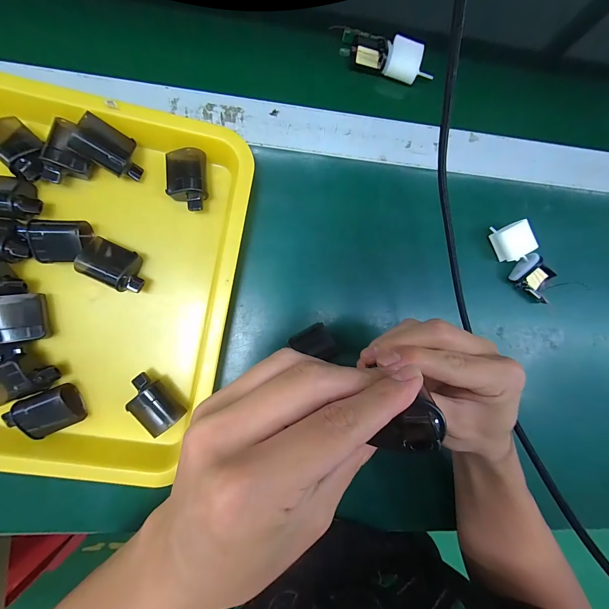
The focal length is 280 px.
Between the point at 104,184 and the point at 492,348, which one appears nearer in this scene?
the point at 492,348

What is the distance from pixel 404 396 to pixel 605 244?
409mm

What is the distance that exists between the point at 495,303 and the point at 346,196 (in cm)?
21.0

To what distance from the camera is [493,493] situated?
0.732ft

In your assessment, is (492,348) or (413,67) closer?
(492,348)

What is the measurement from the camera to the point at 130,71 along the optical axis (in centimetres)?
39.2

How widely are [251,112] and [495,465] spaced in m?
0.385

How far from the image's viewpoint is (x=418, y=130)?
316 mm

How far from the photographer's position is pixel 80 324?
0.896 feet

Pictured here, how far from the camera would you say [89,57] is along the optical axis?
36.7cm

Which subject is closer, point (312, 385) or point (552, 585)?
point (312, 385)

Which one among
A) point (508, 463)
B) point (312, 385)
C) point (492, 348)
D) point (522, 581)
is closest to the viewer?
point (312, 385)

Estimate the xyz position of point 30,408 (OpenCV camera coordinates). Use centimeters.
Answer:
(-23.5, 8.9, 24.4)

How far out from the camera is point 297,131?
0.991 feet

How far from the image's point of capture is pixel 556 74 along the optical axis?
52.9 cm

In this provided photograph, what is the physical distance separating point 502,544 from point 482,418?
5.86 inches

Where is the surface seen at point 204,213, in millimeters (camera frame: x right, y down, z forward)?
(-102, -92, 289)

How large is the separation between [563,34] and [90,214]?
0.978m

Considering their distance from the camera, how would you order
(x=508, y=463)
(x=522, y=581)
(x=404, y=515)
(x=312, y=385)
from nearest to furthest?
(x=312, y=385) → (x=508, y=463) → (x=522, y=581) → (x=404, y=515)

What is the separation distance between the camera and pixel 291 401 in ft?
0.366

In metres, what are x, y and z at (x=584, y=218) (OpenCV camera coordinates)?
(0.332, -0.102, 0.338)

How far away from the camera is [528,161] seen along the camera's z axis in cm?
33.3

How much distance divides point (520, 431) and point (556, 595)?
14.6 centimetres
